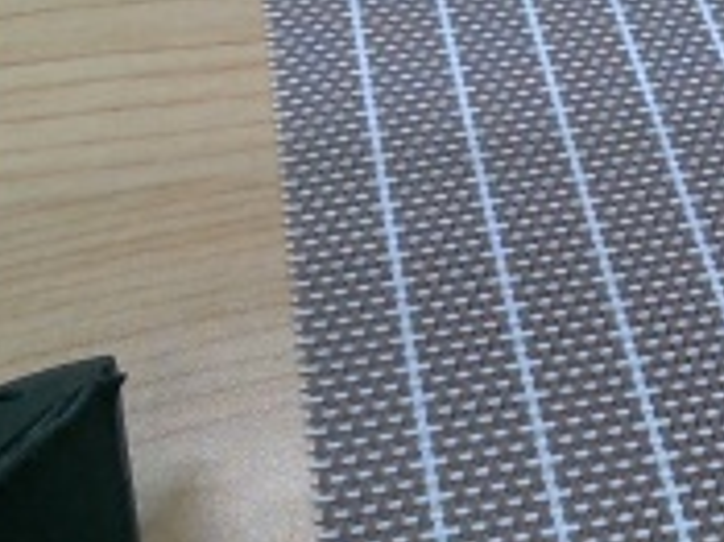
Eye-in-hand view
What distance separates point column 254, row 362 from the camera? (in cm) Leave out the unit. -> 10.9
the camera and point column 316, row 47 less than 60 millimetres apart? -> no
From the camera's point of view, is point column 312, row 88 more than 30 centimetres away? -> no
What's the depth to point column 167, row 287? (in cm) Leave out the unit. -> 11.6
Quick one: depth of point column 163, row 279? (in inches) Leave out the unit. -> 4.6
